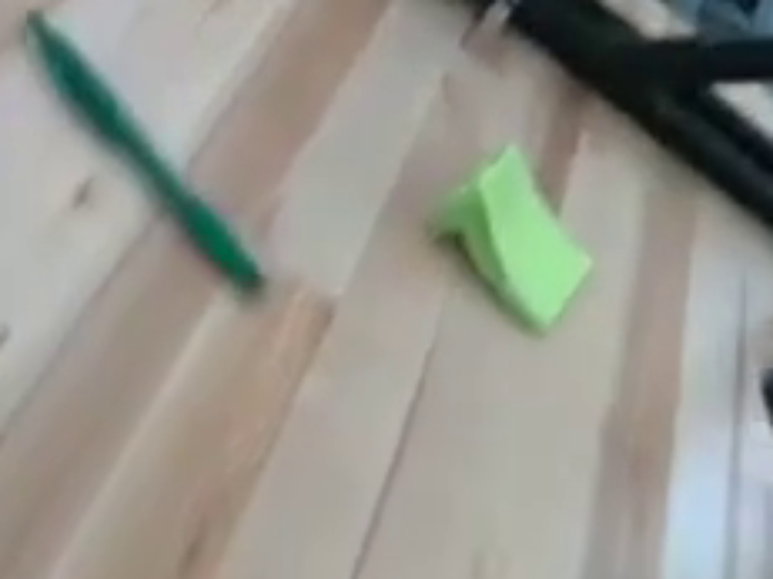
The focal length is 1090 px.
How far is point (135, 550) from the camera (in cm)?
33.7
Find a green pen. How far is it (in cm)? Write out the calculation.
Location: (138, 152)
Edge pixels: (26, 20), (257, 294)
Size in pixels = sqrt((257 - 26)^2 + (294 - 20)^2) = 358 px
True size: about 14.4 cm
Distance from the camera = focal length * true size / size in pixels = 1090 * 14.4 / 358 = 43.8 cm
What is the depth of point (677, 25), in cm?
81.4
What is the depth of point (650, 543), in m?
0.483
